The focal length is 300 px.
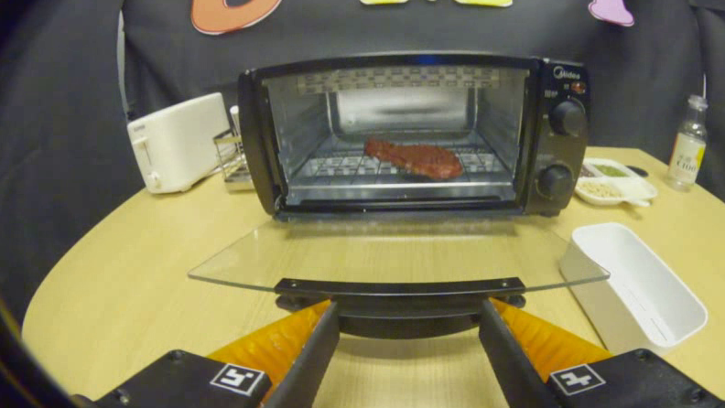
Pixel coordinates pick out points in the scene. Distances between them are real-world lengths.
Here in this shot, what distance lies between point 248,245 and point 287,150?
127 millimetres

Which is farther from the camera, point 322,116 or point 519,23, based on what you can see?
point 519,23

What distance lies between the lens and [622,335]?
11.3cm

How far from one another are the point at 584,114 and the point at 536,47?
1.517 ft

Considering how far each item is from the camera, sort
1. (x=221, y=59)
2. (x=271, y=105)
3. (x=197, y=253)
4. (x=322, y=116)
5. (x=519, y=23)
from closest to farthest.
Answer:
(x=271, y=105) < (x=197, y=253) < (x=322, y=116) < (x=519, y=23) < (x=221, y=59)

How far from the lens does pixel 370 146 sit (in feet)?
1.189

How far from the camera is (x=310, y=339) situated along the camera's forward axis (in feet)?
0.366

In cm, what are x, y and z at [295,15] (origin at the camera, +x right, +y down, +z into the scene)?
(-17.9, -48.5, 52.6)

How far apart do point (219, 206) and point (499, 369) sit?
0.417 meters

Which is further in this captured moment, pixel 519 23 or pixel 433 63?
pixel 519 23

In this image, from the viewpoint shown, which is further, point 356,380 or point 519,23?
point 519,23

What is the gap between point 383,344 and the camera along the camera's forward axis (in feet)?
0.611

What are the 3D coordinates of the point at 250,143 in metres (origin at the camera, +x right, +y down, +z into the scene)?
(-0.116, -0.068, 0.278)

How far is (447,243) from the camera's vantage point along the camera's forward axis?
11.00 inches

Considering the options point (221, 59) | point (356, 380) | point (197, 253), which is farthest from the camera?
point (221, 59)

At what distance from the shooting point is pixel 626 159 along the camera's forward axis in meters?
0.409

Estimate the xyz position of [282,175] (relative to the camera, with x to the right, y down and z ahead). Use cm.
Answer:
(-8.6, -3.4, 30.6)

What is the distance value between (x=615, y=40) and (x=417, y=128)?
624 mm

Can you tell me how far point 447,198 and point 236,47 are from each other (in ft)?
2.121

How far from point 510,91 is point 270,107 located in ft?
0.807

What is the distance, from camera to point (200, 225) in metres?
0.358

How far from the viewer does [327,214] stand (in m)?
0.309

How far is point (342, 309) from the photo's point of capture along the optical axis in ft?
0.494
